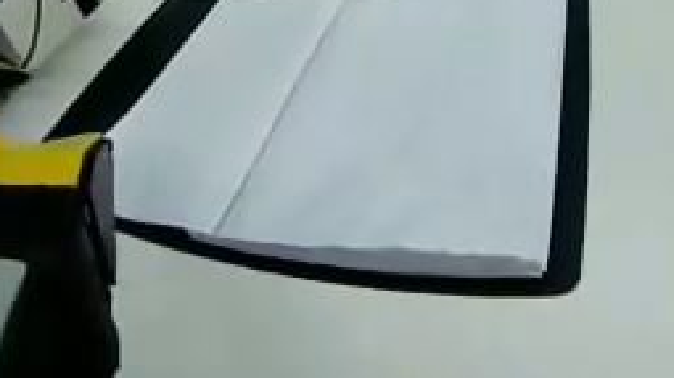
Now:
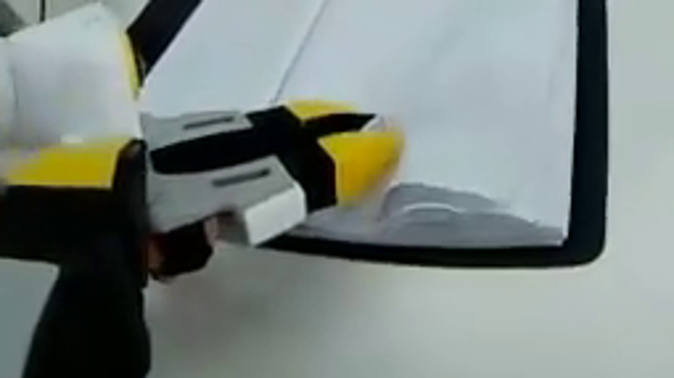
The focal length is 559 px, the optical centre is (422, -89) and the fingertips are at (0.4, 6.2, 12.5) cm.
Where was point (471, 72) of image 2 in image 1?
[460, 117]
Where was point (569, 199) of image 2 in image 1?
[549, 236]
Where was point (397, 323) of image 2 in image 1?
[380, 342]
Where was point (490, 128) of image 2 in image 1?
[476, 168]
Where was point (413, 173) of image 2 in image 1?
[398, 207]
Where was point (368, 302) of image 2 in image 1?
[351, 322]
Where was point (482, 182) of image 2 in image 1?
[465, 218]
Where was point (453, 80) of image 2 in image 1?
[442, 123]
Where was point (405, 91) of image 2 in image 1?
[395, 130]
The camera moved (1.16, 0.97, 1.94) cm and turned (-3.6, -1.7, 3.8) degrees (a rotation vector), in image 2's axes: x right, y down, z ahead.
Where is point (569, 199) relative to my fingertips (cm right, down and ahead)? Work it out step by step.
Same point in image 1: (549, 236)
Lens distortion: too large to triangulate
Estimated depth ≈ 20.1 cm
Right of the camera ≈ 6.0 cm
Down from the camera ≈ 11.8 cm
From the fingertips = (right, down, depth) - fingertips = (6.0, 11.8, 20.1) - (0.4, 6.2, 12.5) = (5.6, 5.6, 7.6) cm
Would the fingertips close on that exact spot? no
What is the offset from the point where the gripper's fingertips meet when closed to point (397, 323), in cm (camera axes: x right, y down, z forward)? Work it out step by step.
Same point in image 1: (380, 342)
Lens distortion: too large to triangulate
Estimated depth ≈ 18.5 cm
Right of the camera ≈ -1.0 cm
Down from the camera ≈ 17.1 cm
From the fingertips = (right, down, depth) - fingertips = (-1.0, 17.1, 18.5) - (0.4, 6.2, 12.5) = (-1.4, 10.9, 6.0) cm
Would the fingertips close on that exact spot? no
